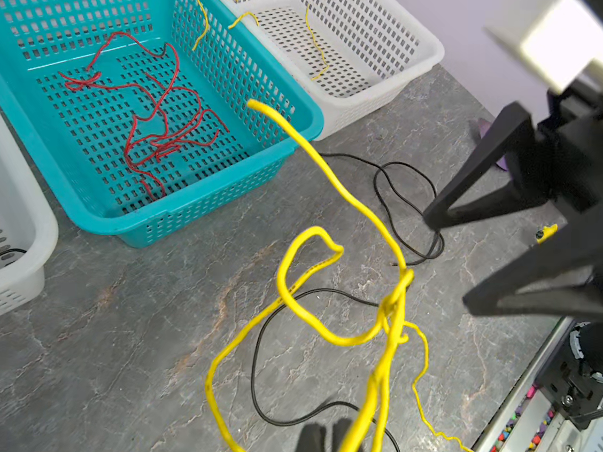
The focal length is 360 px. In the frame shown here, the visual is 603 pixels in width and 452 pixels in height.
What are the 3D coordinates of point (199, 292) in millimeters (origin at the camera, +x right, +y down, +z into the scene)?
(-108, 67, 388)

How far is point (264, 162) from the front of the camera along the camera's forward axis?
35.7 centimetres

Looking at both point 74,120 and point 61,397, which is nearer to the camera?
point 61,397

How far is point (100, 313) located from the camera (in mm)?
359

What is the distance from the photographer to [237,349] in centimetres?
36.7

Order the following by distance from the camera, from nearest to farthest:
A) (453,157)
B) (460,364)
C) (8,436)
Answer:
1. (8,436)
2. (460,364)
3. (453,157)

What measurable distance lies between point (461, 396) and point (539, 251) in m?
0.302

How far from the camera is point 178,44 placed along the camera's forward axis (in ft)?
1.798

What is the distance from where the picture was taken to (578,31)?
4.40 inches

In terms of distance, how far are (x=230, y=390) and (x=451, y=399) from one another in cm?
24.0

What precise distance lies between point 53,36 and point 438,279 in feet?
1.855

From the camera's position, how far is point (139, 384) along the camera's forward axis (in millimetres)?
335

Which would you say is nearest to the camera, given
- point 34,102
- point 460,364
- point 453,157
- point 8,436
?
point 8,436

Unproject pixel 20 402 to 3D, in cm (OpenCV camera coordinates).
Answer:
(-23.6, 13.9, 31.2)

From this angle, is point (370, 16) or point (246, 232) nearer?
point (246, 232)

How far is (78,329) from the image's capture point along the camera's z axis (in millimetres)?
348

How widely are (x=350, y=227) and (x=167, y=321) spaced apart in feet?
0.792

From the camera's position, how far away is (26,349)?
33.2 centimetres

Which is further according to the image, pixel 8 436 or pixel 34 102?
pixel 34 102

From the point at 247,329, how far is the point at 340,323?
104 millimetres

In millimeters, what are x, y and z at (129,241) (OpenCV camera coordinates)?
(-170, 15, 370)

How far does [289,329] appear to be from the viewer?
388 millimetres

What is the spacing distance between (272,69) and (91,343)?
12.94 inches
